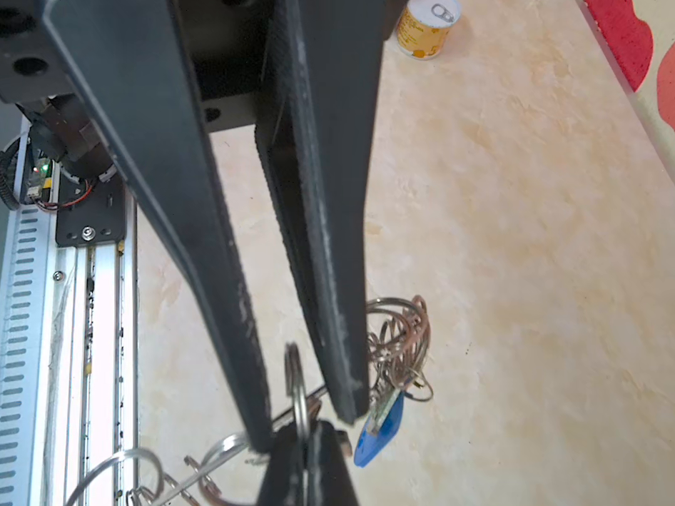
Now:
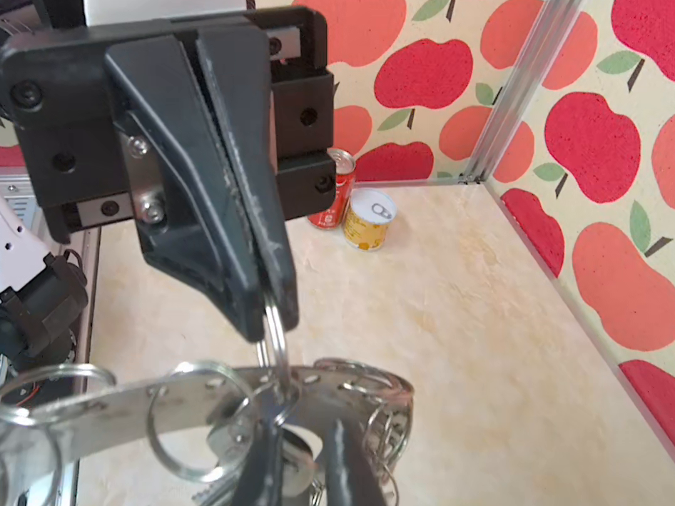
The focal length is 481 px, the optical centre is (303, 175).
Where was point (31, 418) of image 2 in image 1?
moved
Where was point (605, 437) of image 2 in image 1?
[656, 255]
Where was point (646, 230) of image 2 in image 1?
out of view
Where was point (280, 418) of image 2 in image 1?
moved
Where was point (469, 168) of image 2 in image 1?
out of view
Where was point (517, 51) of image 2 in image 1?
out of view
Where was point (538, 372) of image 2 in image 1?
[596, 190]
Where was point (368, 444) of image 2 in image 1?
moved
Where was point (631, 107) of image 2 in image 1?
out of view
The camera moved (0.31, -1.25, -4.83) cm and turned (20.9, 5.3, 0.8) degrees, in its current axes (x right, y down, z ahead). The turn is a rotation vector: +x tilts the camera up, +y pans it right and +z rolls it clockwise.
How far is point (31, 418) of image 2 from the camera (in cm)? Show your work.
Same point in image 1: it moved, so can't triangulate
Depth by eye ~ 10.1 cm
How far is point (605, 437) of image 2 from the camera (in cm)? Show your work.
Same point in image 1: (656, 255)
Lens distortion: small, but non-square pixels can throw off triangulation
Depth by eye ~ 61.3 cm
